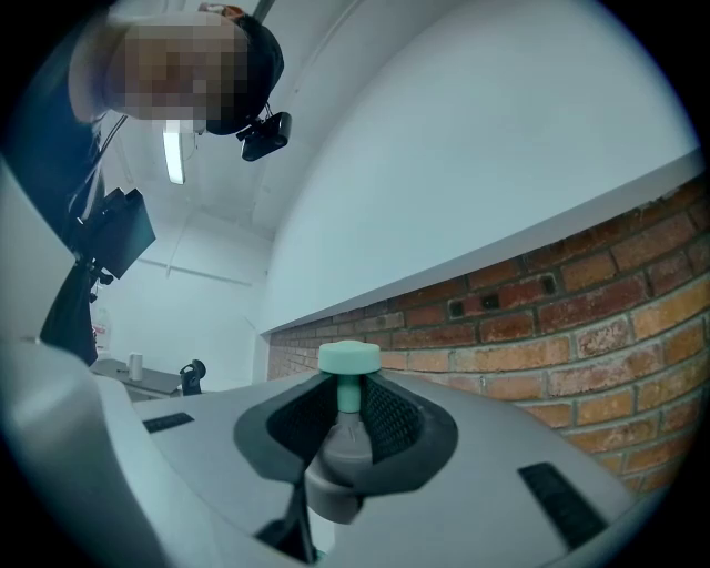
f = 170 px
Camera-to-point (284, 206) range, in cm? Tell me briefly.
Seen from the camera, point (284, 206) lies at a depth of 217.0 cm.
between point (452, 150) and point (260, 355) which is further from camera
Tell me briefly.
Comparing point (452, 150) with point (260, 355), the object at greater depth is point (260, 355).
Could you estimate how far point (418, 336) is from the camera, in cm? Tell me briefly.
The estimated depth of point (418, 336) from the camera is 41.5 cm.
does point (411, 340) exceed 93 cm in distance from the camera
(yes/no)
No
